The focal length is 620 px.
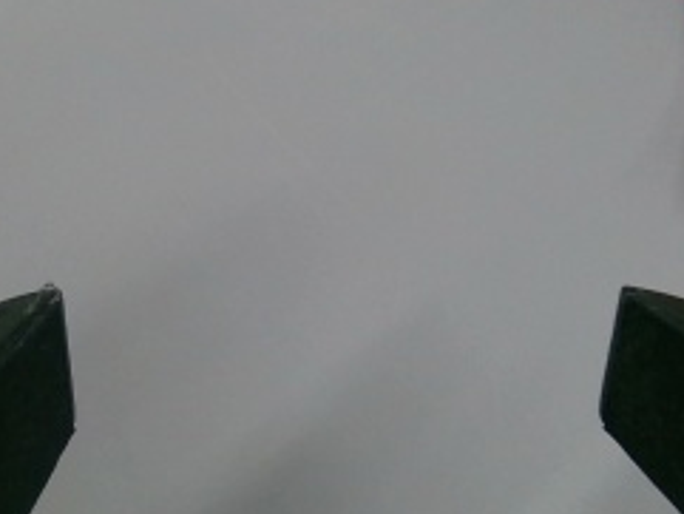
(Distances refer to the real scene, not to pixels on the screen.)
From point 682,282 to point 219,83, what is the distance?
176 mm

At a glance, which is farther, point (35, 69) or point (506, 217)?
point (35, 69)

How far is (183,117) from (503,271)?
0.131m

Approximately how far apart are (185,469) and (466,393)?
7.5 cm

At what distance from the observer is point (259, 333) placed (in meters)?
0.174

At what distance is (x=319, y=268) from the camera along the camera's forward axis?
19.0 centimetres

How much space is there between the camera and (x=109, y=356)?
0.168m

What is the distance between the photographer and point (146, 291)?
18.2 cm

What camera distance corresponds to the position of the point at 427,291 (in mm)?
185

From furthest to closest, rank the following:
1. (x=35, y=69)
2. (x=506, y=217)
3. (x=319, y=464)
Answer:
(x=35, y=69) > (x=506, y=217) > (x=319, y=464)

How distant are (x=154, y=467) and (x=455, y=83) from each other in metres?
0.180

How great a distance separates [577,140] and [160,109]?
0.505 ft

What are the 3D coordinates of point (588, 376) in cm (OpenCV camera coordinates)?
(6.4, 3.1, 16.9)

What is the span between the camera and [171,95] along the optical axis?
243 millimetres

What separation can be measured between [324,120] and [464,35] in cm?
8.0

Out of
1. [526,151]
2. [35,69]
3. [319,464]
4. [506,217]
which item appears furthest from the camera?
[35,69]

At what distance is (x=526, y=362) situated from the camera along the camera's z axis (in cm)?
17.1

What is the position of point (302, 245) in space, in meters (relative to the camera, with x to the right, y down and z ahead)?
(-0.013, -0.003, 0.195)

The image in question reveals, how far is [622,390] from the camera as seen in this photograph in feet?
0.322

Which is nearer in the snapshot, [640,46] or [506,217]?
[506,217]

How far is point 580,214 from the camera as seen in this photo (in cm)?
20.6

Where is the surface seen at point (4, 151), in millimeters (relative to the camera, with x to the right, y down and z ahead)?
(-127, -40, 220)
